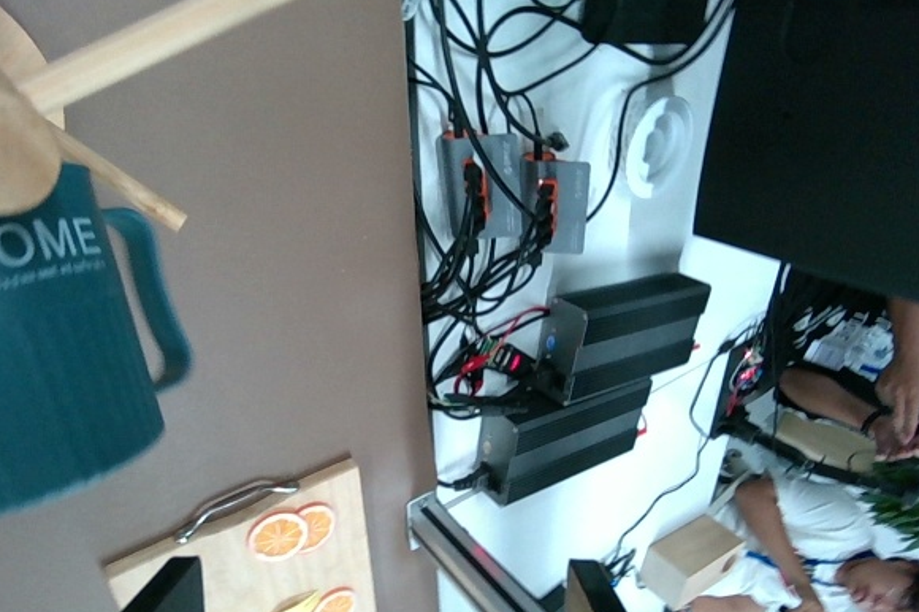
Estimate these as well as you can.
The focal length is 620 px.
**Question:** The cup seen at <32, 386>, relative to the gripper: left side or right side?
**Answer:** left

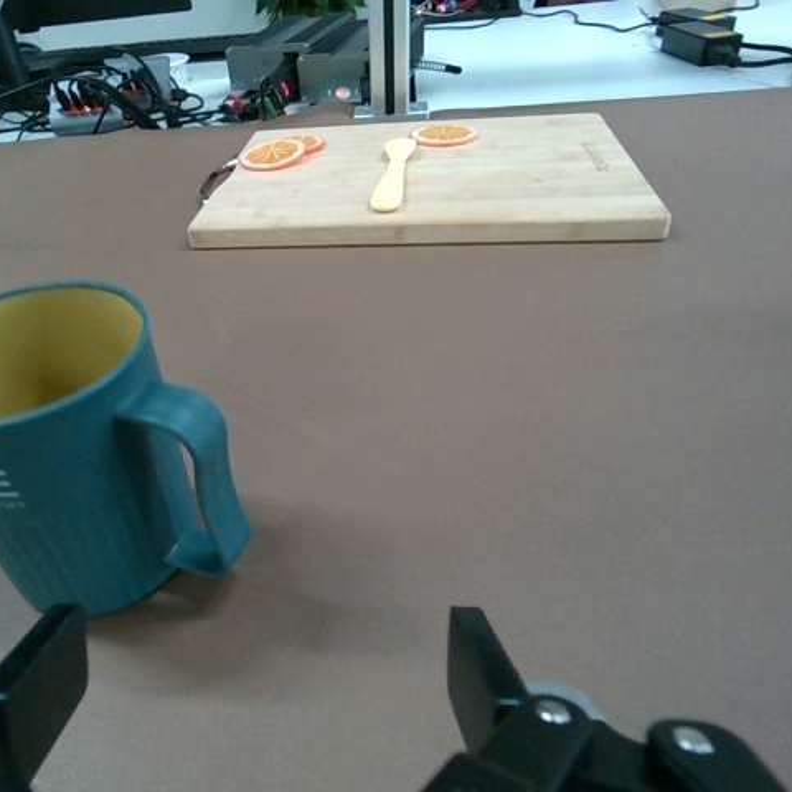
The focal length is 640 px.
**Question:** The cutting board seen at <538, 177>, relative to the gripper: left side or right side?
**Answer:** right

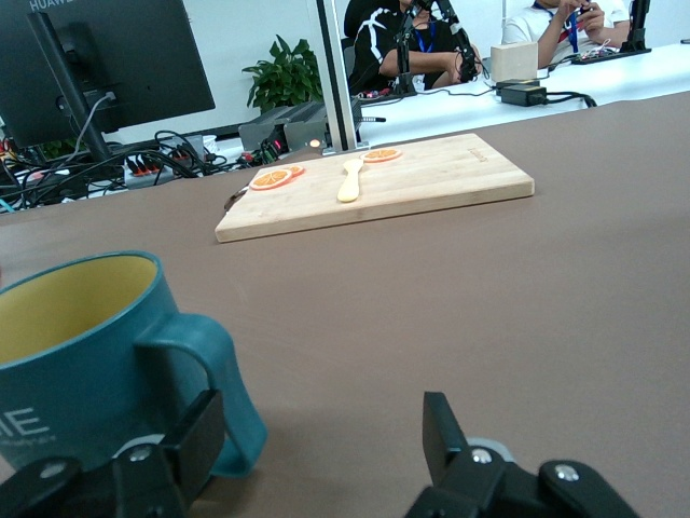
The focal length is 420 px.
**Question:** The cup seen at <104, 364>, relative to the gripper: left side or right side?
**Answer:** left

